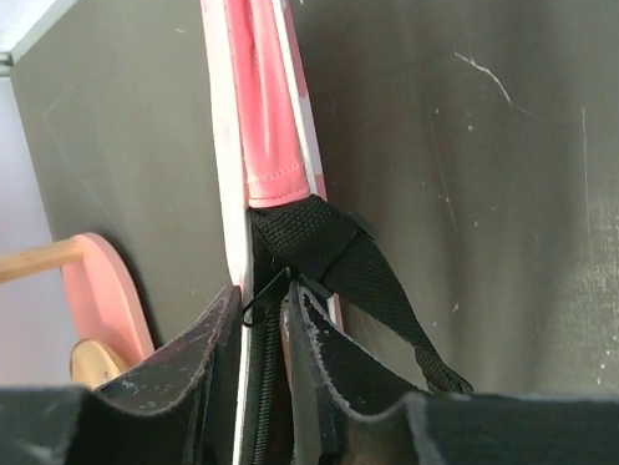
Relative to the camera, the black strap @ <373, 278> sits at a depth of 16.4 cm.
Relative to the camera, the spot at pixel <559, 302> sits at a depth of 25.9 cm.
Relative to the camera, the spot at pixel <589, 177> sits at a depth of 23.6 cm.
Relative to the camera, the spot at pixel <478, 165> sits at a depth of 26.9 cm.
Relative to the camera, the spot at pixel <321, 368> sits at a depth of 8.5 cm.
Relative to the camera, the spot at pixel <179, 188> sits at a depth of 45.9 cm.
